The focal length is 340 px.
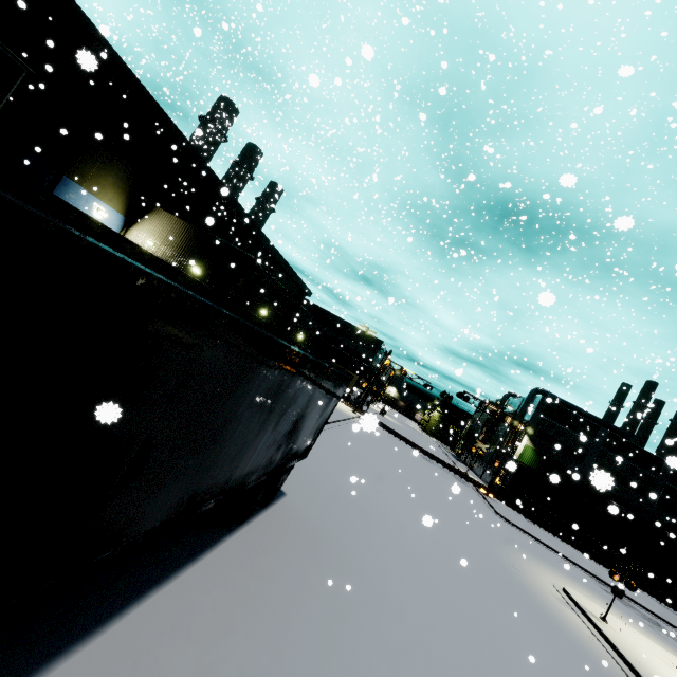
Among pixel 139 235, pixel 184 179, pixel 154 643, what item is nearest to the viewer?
pixel 154 643

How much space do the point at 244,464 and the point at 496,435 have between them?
62386 mm

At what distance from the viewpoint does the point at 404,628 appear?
282 inches

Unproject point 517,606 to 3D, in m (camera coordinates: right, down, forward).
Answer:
(6.36, 9.51, 12.00)

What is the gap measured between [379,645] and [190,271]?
17610 mm

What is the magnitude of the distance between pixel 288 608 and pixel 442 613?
5.10 meters

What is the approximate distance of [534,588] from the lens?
15.2 m

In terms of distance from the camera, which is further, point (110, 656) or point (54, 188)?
point (54, 188)

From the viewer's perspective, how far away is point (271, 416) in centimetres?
558

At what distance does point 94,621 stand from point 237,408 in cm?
292

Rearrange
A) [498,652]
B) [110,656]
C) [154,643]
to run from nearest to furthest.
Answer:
[110,656]
[154,643]
[498,652]

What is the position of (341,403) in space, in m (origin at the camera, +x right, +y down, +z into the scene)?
(0.33, 8.23, 42.84)

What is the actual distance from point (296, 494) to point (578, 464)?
49.9 meters

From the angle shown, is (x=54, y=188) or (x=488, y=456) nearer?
(x=54, y=188)

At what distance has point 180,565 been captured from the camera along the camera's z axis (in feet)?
17.8

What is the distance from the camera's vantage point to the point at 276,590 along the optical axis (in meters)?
6.11

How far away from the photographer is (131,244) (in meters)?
2.00

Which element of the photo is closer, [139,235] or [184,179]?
[139,235]

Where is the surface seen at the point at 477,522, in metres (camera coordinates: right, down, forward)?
(9.09, 12.00, 22.12)

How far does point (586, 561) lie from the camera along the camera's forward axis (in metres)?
34.0

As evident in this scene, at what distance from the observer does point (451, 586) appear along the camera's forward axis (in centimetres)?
1046

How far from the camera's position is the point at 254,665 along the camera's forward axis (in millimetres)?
4555

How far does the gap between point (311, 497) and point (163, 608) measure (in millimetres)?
6616
